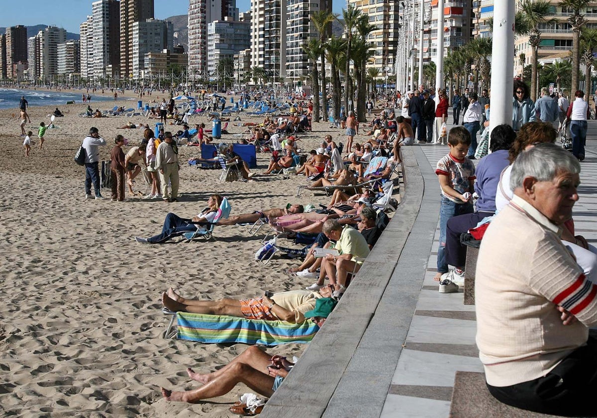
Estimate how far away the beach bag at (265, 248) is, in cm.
918.0
